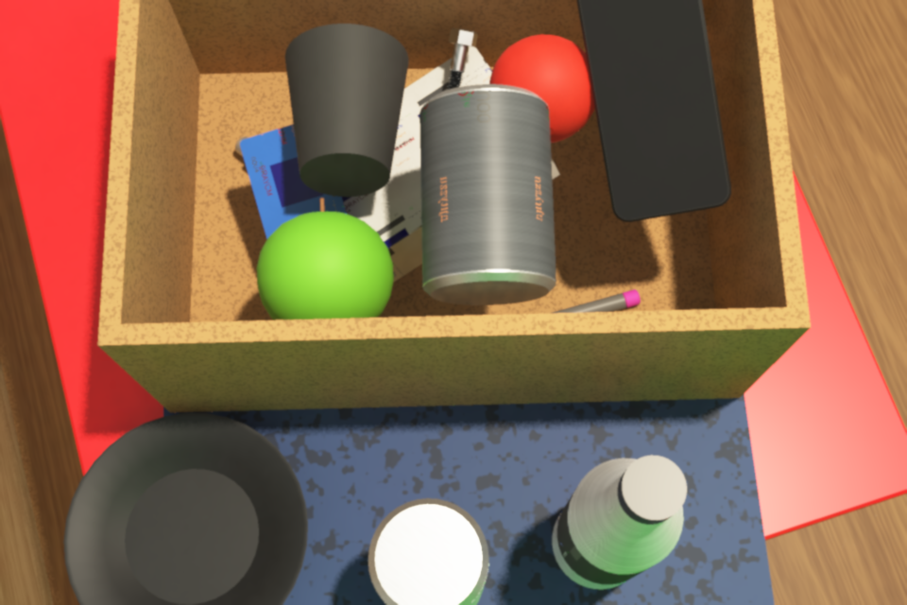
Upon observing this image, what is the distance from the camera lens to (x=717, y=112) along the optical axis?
0.70 meters

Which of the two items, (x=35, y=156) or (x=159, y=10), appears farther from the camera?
(x=35, y=156)

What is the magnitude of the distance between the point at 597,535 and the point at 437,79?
1.092 feet

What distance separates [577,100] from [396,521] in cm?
26.5

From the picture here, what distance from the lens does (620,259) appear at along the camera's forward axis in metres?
0.84

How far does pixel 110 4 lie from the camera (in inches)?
35.43

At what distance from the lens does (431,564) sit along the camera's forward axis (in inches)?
25.91

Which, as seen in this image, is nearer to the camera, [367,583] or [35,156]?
[367,583]

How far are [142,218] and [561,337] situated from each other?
25.2cm

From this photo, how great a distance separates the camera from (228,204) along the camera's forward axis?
84.9 cm

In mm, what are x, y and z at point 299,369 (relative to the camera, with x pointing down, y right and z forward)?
(39, -90, 705)

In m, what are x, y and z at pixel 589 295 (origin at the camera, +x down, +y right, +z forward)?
(-0.005, 0.093, 0.828)

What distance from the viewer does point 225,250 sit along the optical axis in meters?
0.84

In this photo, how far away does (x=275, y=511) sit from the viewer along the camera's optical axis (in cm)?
77.7

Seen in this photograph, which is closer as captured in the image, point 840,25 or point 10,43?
point 10,43

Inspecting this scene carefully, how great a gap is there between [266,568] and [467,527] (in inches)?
6.65

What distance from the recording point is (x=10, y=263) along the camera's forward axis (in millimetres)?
1515
